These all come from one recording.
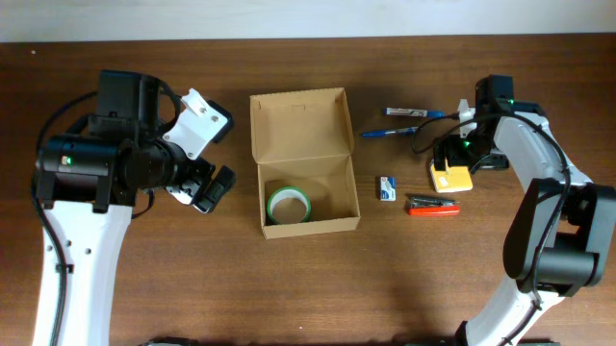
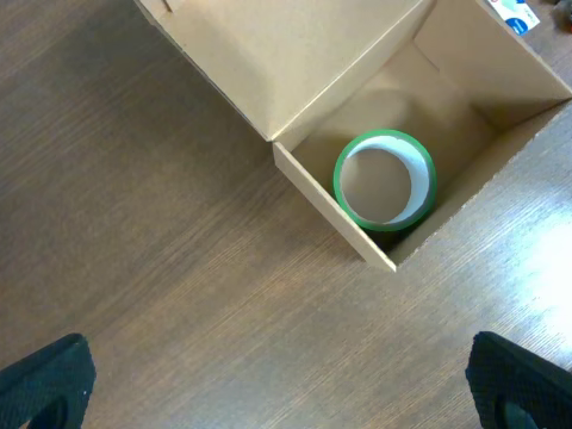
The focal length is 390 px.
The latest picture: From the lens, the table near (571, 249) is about 15.0 in away.
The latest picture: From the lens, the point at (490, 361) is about 3.4 in away.
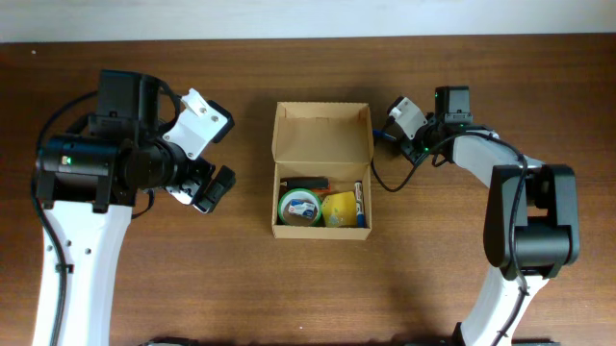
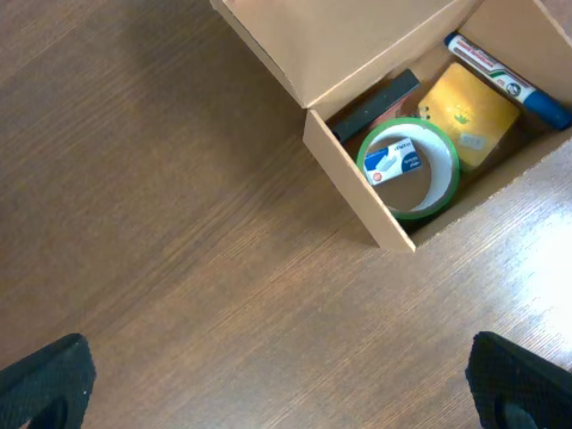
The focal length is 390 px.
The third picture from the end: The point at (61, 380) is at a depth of 3.2 in.
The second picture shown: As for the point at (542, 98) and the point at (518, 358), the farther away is the point at (542, 98).
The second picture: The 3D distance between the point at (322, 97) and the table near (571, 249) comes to 11.6 in.
